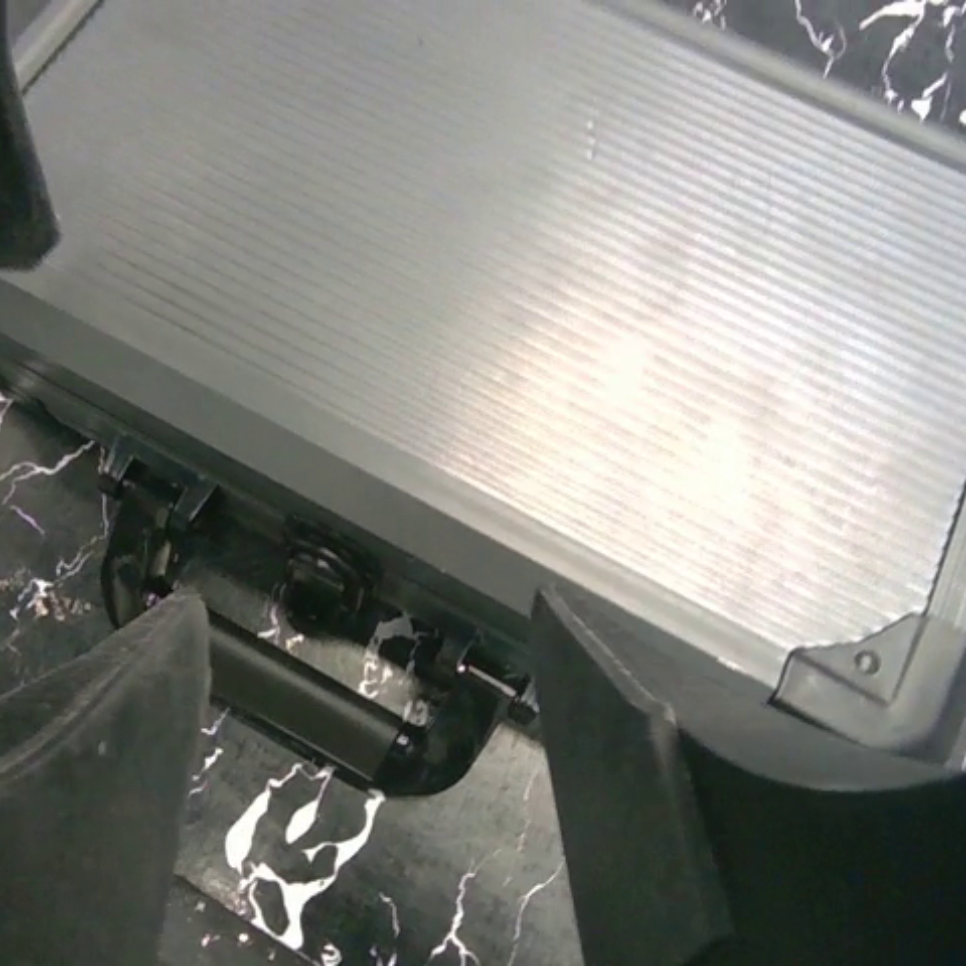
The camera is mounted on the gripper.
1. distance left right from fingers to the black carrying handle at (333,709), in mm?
Roughly 13 mm left.
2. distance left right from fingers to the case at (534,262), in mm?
Roughly 46 mm right.
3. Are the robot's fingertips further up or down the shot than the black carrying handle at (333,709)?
In the shot, the robot's fingertips appear further up.
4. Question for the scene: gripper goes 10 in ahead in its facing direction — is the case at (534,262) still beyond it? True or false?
False
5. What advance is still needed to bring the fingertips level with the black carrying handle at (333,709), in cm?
I'd say 4.7 cm.
